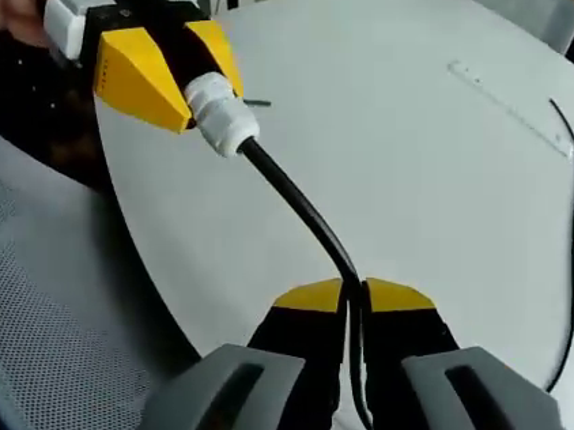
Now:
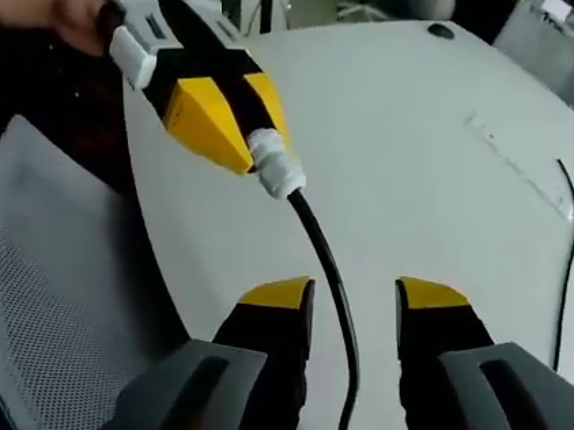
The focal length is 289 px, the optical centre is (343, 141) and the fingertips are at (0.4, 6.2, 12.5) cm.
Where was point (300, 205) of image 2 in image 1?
[257, 157]
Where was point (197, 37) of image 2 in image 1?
out of view
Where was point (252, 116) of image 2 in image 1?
[191, 63]
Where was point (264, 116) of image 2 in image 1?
[207, 60]
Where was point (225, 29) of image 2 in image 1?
out of view
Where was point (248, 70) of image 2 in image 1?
[191, 18]
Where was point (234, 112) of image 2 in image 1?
[168, 60]
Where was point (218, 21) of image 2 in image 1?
out of view
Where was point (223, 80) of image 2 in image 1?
[159, 30]
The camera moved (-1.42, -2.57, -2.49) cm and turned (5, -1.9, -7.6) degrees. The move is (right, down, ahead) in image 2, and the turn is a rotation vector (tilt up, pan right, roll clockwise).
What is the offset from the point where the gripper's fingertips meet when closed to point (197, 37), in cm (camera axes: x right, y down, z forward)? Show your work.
Match in image 1: out of view, so can't triangulate
Depth by eye ≈ 14.7 cm
Right of the camera ≈ -8.6 cm
Down from the camera ≈ -6.2 cm
From the fingertips = (right, down, depth) - fingertips = (-8.6, -6.2, 14.7) - (0.4, 6.2, 12.5) = (-9.0, -12.4, 2.2) cm
Between the fingers? no
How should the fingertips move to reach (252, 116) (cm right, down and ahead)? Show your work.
Match in image 1: (191, 63)
Lens distortion: too large to triangulate
Depth by eye ≈ 13.5 cm
Right of the camera ≈ -4.4 cm
Down from the camera ≈ -1.2 cm
From the fingertips = (right, down, depth) - fingertips = (-4.4, -1.2, 13.5) - (0.4, 6.2, 12.5) = (-4.8, -7.4, 1.0) cm
Between the fingers? no
